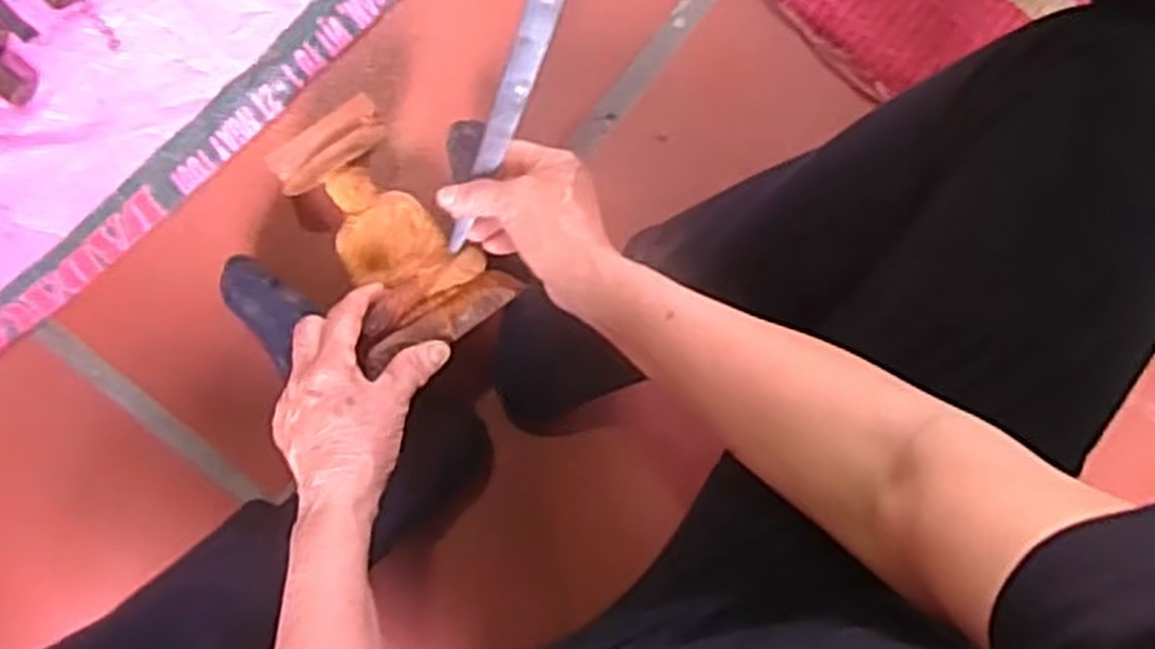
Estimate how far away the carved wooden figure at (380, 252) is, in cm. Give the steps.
Edges: (304, 129), (460, 341)
True size ≈ 17.6 cm
Size in pixels = √((460 - 304)² + (341 - 129)²) = 263 px
Focal length ≈ 960 px
Depth = focal length × true size / size in pixels = 960 × 17.6 / 263 = 64.2 cm
